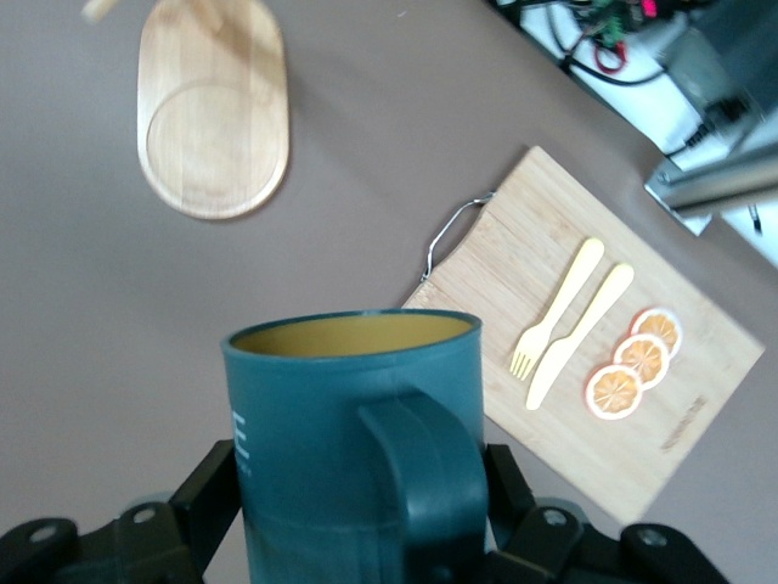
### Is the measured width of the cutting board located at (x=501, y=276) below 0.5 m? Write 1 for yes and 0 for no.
1

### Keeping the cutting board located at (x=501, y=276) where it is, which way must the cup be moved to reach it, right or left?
right

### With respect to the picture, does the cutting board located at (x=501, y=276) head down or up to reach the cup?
down

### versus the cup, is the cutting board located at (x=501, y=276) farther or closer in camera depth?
farther

